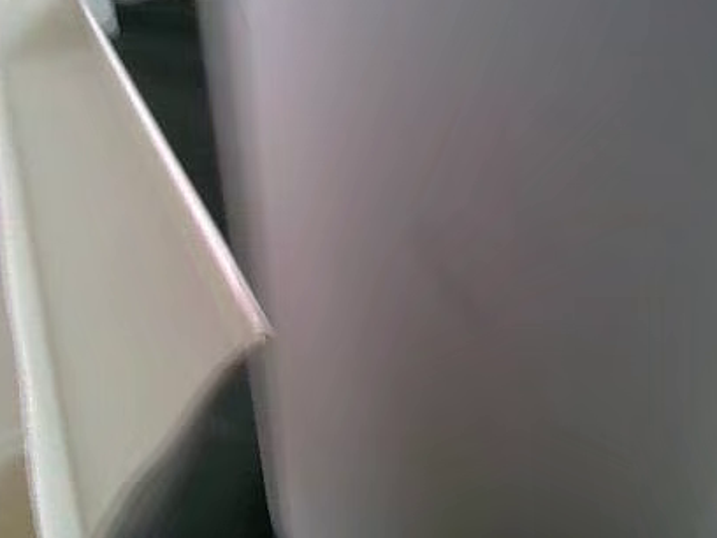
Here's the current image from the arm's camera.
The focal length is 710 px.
**How far away from the viewer does the spot at (449, 283) sit, in millimeters?**
58

**Depth to the spot at (538, 32), please. In millimeters, please.**
51

**Depth estimate for the spot at (698, 23), please. In millimeters, please.**
49

**what is distance of the spot at (313, 60) to the camera
In millimeters, please.**
61

**If I drew a straight line from the spot at (343, 78) to the spot at (183, 468), how long would it be, in millimeters?**
36

**Is the gap between the camera and the spot at (264, 496) smaller than 30 mm? (yes/no)**
No

